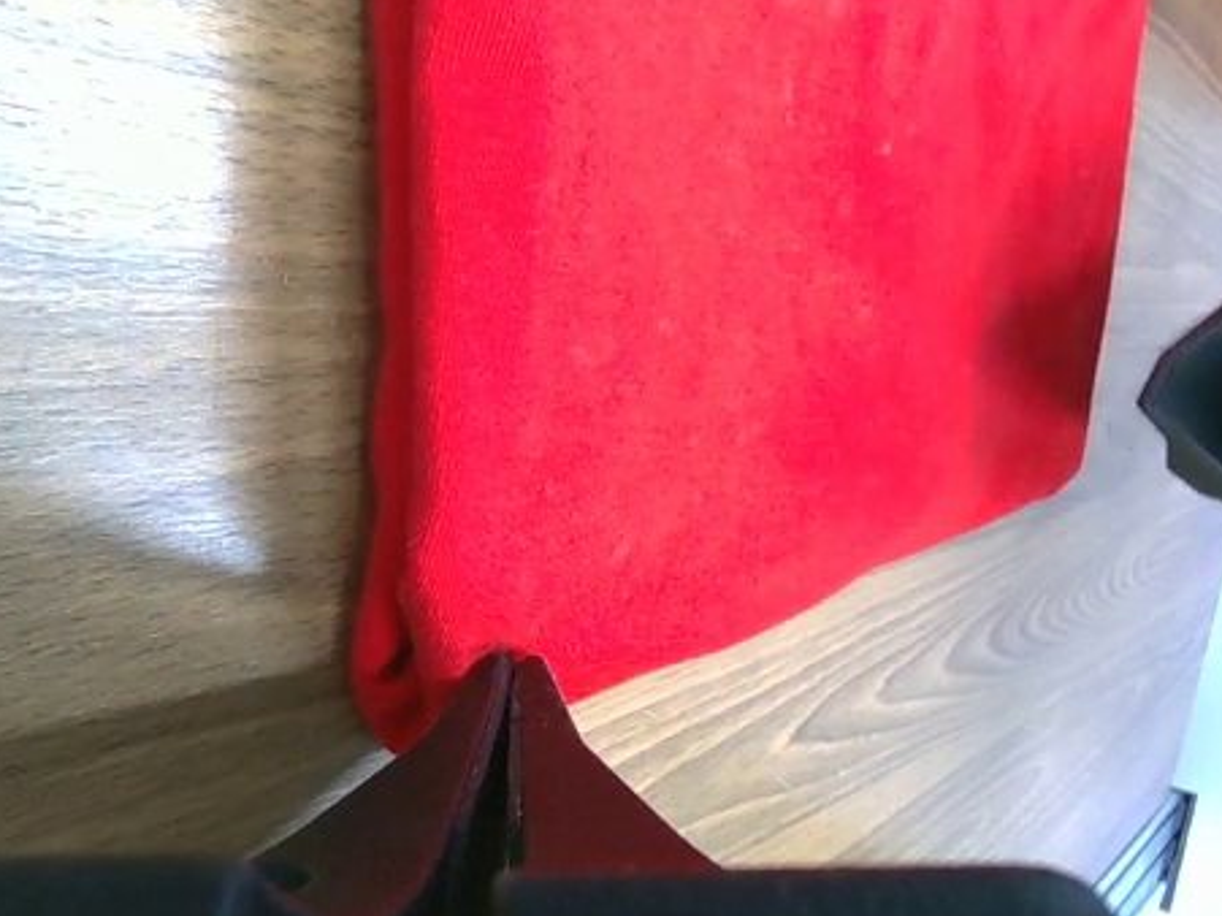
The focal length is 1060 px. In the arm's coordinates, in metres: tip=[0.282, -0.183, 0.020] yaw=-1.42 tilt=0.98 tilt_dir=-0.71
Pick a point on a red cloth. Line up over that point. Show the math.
Red cloth: pixel (754, 161)
Going straight down, the gripper lands at: (463, 663)
Error right in the picture ≈ 0.057 m
Error up in the picture ≈ 0.070 m
Picture right, in the arm's axes = (cos(yaw), sin(yaw)) = (cos(-1.42), sin(-1.42)) = (0.150, -0.989)
Picture up, in the arm's axes = (-sin(yaw), cos(yaw)) = (0.989, 0.150)
Move = error right × picture right + error up × picture up = 0.057 × (0.150, -0.989) + 0.070 × (0.989, 0.150) = (0.078, -0.046) m
Target = tip + move = (0.282, -0.183) + (0.078, -0.046) = (0.360, -0.229) m
Length of the move = √(0.078² + (-0.046)²) = 0.091 m
Lined up to begin with (within 0.02 m)? 0.091 ≥ 0.02, so no
